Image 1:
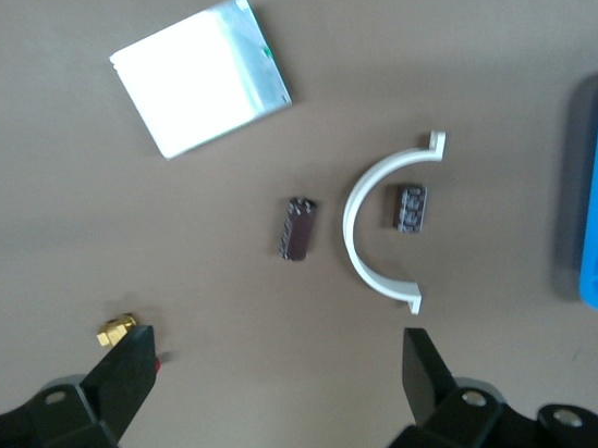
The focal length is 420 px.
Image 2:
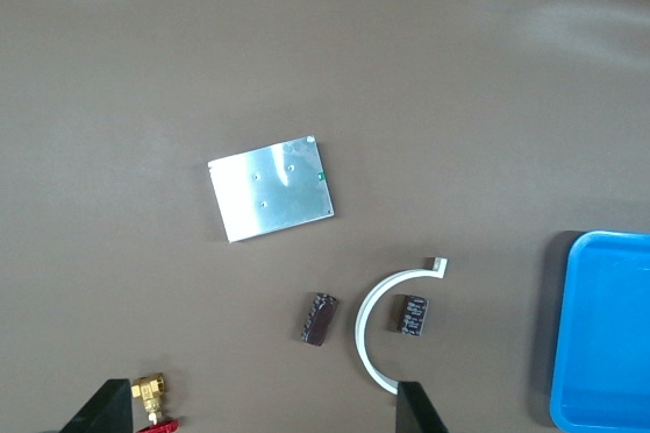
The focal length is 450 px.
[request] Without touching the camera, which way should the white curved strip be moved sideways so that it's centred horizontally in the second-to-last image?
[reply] Left.
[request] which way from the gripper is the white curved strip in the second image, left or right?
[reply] Right.
